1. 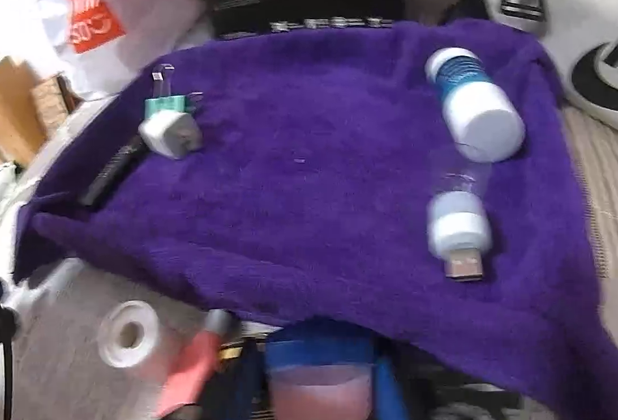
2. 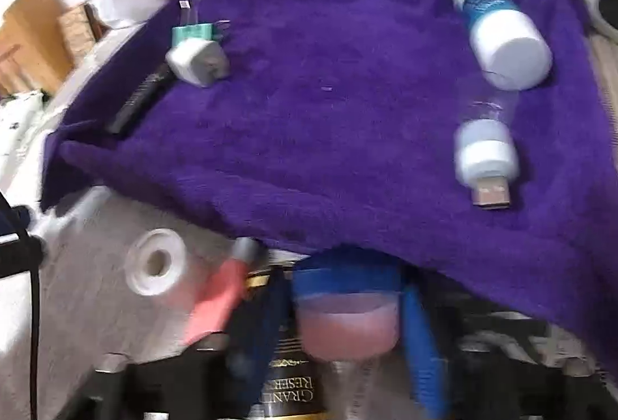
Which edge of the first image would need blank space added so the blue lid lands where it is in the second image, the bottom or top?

Bottom.

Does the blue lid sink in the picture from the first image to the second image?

No.

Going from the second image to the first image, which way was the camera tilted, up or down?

Up.

